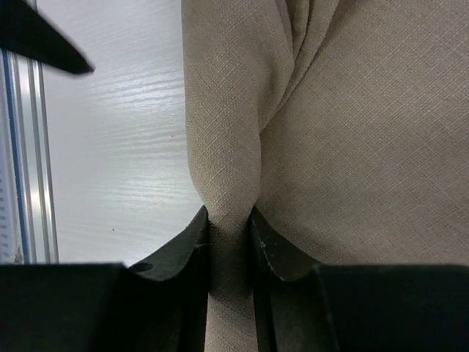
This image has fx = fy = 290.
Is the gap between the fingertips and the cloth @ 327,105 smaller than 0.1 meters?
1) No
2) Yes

2

